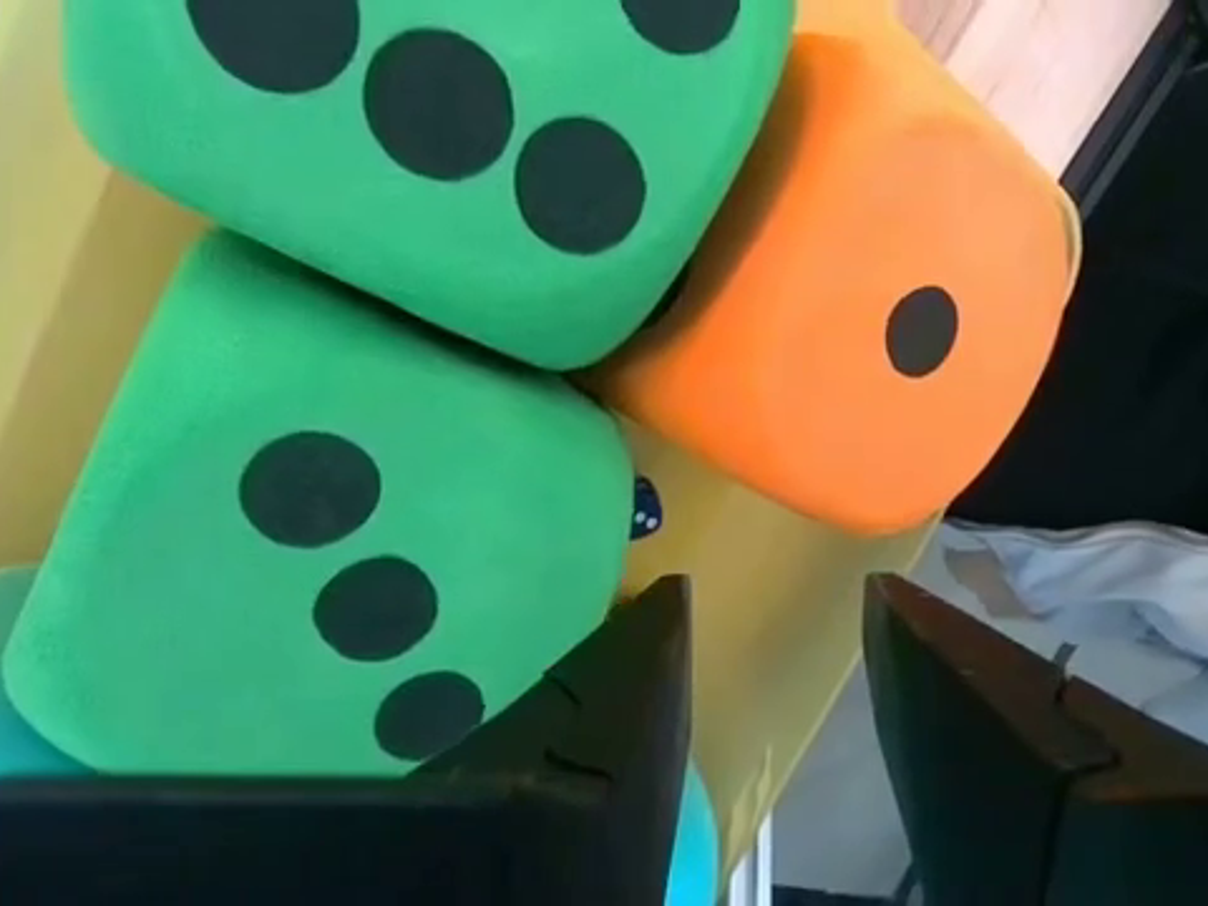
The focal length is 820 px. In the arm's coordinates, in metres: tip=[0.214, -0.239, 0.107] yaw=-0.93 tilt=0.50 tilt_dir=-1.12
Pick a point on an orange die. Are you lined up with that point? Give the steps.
Orange die: at (866, 300)
Spot straight below the gripper: (652, 477)
Offset right in the image ~ 0.038 m
Offset up in the image ~ 0.029 m
Image right, in the arm's axes = (cos(yaw), sin(yaw)) = (cos(-0.93), sin(-0.93)) = (0.598, -0.802)
Image up, in the arm's axes = (-sin(yaw), cos(yaw)) = (0.802, 0.598)
Move = offset right * image right + offset up * image up = 0.038 * (0.598, -0.802) + 0.029 * (0.802, 0.598) = (0.046, -0.013) m
Goal = tip + move = (0.214, -0.239) + (0.046, -0.013) = (0.260, -0.252) m
Distance to move = sqrt(0.046**2 + (-0.013)**2) = 0.048 m
Lined up (within 0.02 m)? 0.048 >= 0.02, so no
